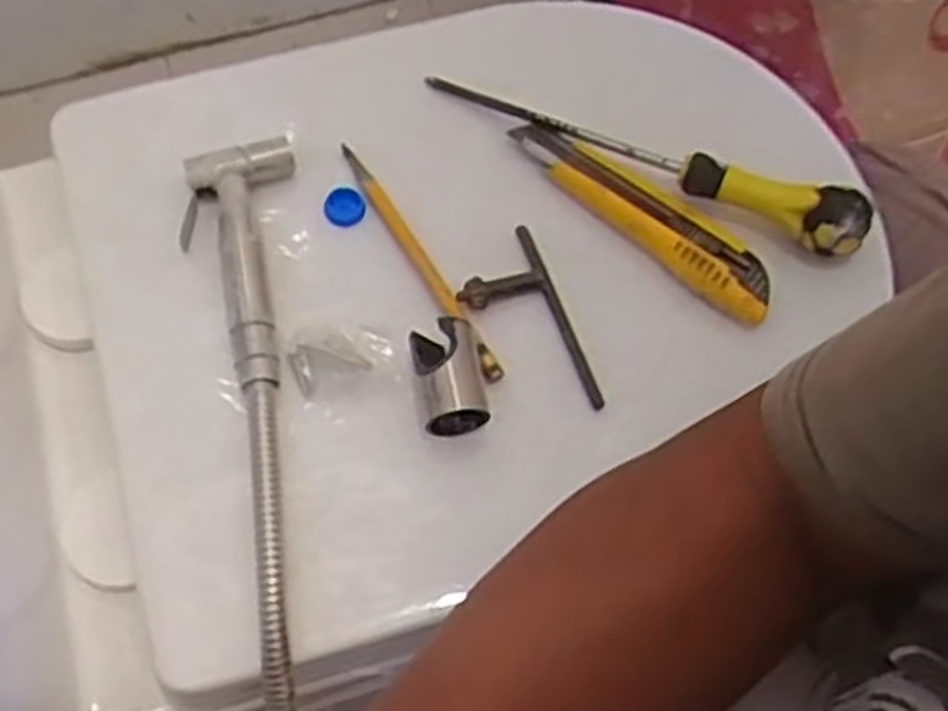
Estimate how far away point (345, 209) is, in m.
0.52
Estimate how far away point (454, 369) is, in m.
0.46
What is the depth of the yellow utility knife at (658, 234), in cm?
52.2
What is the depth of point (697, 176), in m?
0.51
